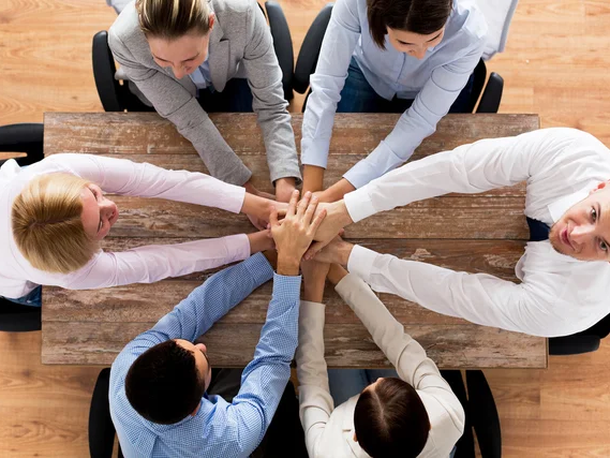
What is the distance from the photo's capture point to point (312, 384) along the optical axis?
175cm

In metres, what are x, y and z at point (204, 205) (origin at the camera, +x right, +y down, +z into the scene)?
(-0.35, -0.08, 1.84)

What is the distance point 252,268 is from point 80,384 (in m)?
1.31

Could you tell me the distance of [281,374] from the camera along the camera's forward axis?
67.5 inches

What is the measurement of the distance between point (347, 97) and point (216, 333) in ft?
3.60

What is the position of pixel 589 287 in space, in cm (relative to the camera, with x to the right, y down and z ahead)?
(83, 17, 152)

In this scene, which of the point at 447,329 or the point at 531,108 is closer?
the point at 447,329

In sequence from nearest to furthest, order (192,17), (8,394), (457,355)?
(192,17), (457,355), (8,394)

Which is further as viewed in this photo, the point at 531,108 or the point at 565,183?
the point at 531,108

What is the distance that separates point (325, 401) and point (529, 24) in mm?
2172

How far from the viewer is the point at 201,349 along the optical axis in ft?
5.45

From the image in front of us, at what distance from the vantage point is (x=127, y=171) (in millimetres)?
1715

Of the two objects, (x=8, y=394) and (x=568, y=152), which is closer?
(x=568, y=152)

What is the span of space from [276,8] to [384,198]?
90 centimetres

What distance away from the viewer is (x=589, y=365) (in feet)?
8.24

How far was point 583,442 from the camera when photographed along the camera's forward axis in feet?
8.05

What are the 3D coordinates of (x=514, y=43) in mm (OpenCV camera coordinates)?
(1078, -956, 2690)

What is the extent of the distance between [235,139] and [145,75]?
369 millimetres

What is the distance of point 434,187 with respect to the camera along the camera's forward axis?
1717mm

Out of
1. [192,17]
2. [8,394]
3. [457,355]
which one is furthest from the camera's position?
[8,394]

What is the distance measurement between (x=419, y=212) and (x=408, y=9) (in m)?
0.69

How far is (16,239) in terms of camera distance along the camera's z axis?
1.51 meters

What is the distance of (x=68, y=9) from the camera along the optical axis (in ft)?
8.99
